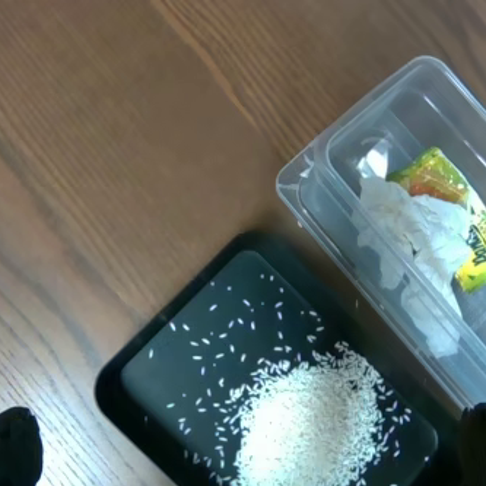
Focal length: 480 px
- Measure how far the rice at pixel (x=305, y=429) is from the gripper's fingertips. Use cm. Format: JSON
- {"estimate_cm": 32.7}
